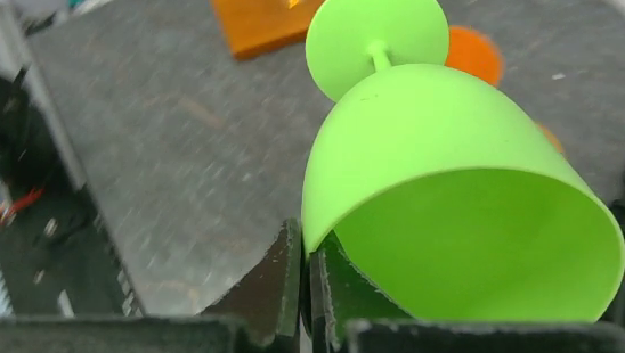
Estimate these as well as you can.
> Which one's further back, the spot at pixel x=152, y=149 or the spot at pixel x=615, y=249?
The spot at pixel x=152, y=149.
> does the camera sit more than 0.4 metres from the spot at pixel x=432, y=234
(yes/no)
No.
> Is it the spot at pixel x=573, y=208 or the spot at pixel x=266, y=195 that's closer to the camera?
The spot at pixel x=573, y=208.
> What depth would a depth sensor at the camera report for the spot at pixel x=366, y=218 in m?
About 0.177 metres.
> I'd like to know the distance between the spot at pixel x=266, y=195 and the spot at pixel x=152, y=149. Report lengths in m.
About 0.155 metres.
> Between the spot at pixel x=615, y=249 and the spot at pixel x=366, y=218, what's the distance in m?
About 0.079 metres.
